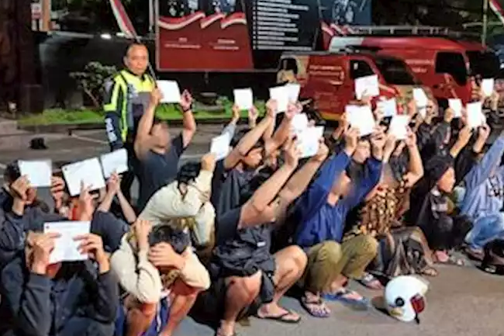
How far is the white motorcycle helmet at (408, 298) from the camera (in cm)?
474.2
